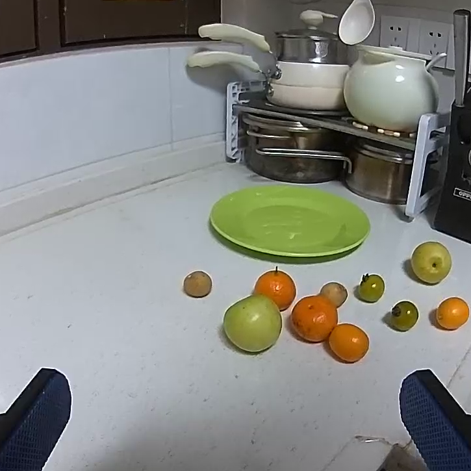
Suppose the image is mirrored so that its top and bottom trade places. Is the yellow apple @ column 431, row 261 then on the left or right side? Right.
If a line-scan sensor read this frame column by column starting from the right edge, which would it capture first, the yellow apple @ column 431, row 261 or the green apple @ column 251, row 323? The yellow apple.
